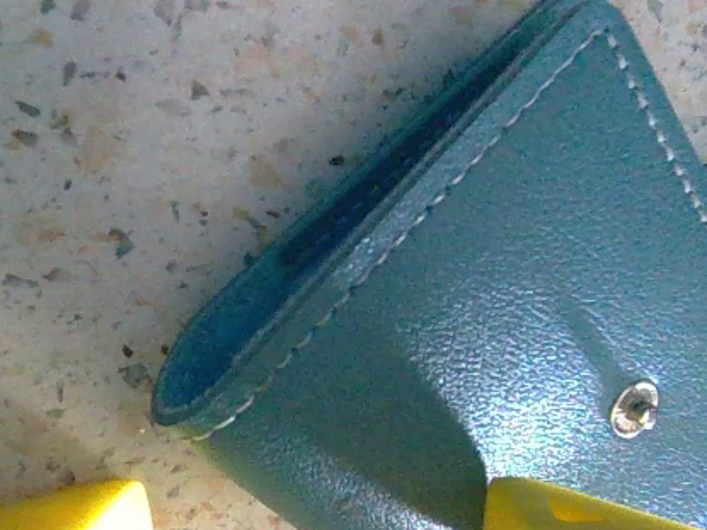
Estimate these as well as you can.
Question: Depth to point (x=690, y=508), please. I need it in cm.
Answer: 11.2

Question: Find the depth of point (x=559, y=455). I need it in cm.
Answer: 9.5

Question: Seen from the camera, which is farther off, point (x=678, y=338) or point (x=414, y=314)?
Answer: point (x=678, y=338)

Question: distance camera point (x=298, y=62)
I need it in cm.
Answer: 8.1

Question: For this image, is point (x=578, y=524) less than 10 centimetres away from the camera? Reply YES or NO.
Answer: YES

Question: What distance is point (x=590, y=87) from the camera at, in cm?
Answer: 7.7

